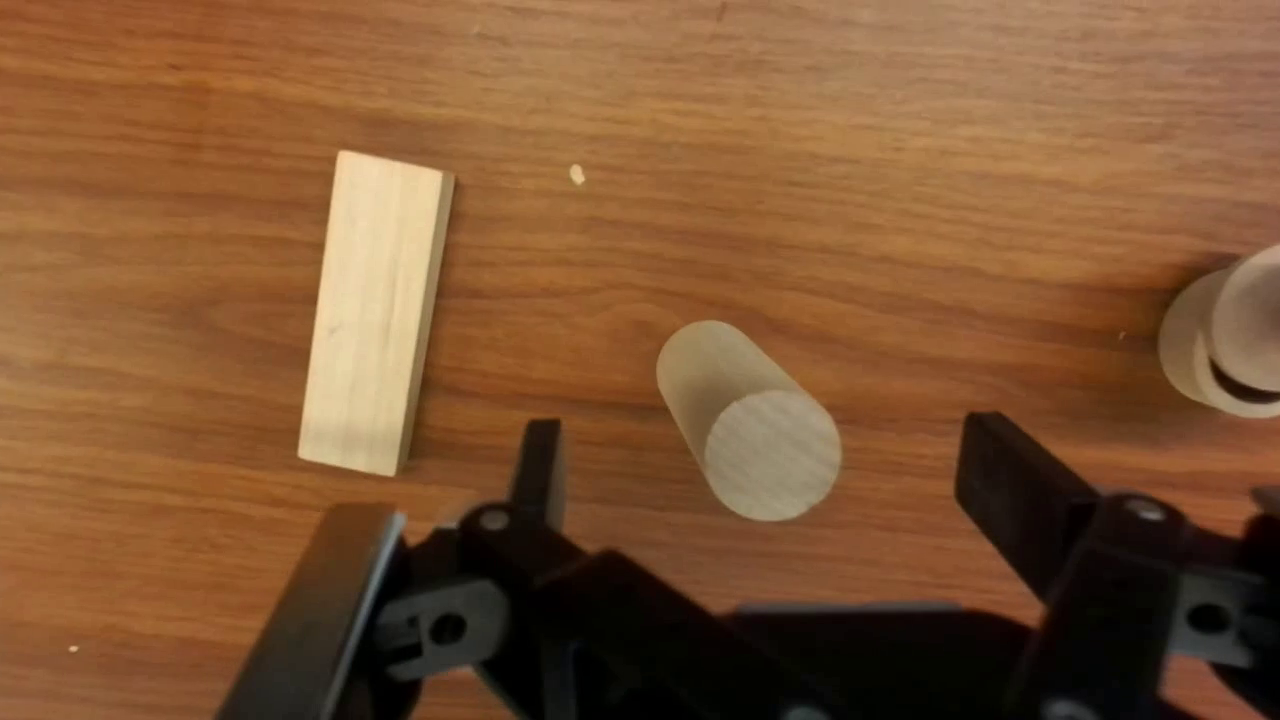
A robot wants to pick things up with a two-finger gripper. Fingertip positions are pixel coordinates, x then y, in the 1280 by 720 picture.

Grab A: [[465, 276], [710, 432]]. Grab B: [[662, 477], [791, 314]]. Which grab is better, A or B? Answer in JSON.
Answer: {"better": "B", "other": "finger_hits_object"}

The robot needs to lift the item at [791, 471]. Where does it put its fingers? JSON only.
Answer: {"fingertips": [[661, 462], [829, 347]]}

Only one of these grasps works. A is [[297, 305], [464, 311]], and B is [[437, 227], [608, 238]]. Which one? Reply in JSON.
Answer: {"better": "A", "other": "finger_hits_object"}

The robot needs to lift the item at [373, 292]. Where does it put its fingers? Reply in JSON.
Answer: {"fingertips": [[293, 296], [466, 333]]}

